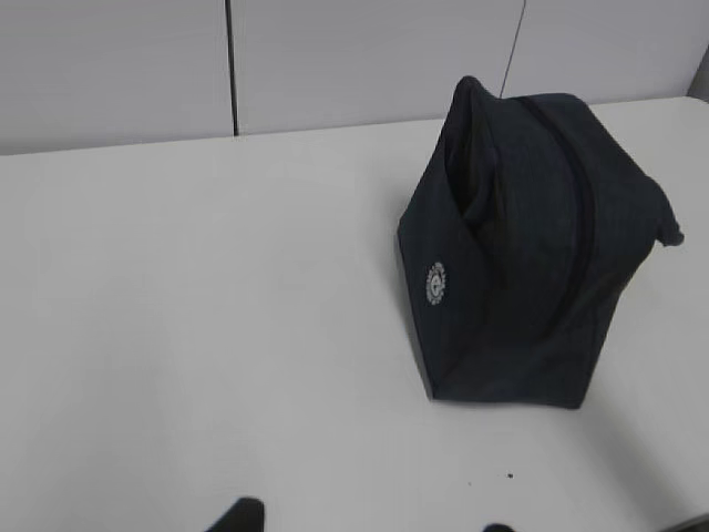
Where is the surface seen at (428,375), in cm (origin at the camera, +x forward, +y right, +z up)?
(37.8, 4.9, -8.6)

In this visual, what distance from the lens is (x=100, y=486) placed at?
31.5 cm

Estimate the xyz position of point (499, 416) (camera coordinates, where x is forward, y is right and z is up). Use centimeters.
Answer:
(36.1, 9.3, -10.9)

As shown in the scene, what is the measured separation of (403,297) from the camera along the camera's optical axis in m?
0.421

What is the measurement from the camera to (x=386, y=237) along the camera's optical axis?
1.517ft

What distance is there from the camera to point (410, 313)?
41.1 centimetres

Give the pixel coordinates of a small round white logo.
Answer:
(438, 283)

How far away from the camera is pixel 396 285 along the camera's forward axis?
0.428 m

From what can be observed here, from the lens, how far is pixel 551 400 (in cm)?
37.0

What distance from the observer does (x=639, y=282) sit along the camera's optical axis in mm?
458

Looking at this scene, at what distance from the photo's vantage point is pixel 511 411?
36.4 centimetres
